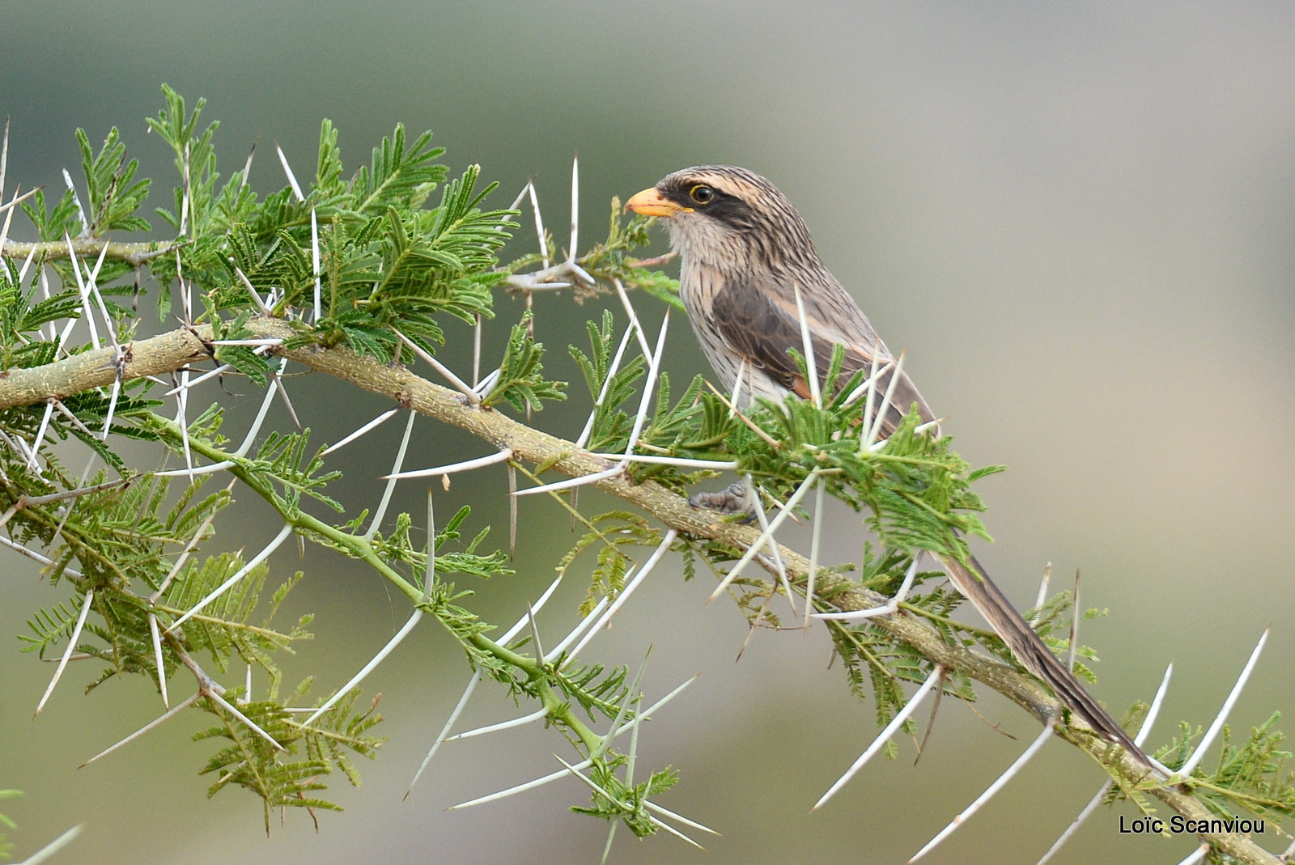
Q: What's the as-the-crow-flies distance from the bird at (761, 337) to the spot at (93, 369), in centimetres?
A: 24.3 centimetres
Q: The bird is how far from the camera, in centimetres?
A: 45.7 centimetres
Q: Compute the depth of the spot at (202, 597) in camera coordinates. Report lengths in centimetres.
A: 28.7 centimetres
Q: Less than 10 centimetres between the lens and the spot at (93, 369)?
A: nope
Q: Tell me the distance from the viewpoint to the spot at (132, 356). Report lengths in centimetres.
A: 26.6 centimetres
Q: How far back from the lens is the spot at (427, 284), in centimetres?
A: 26.5 centimetres
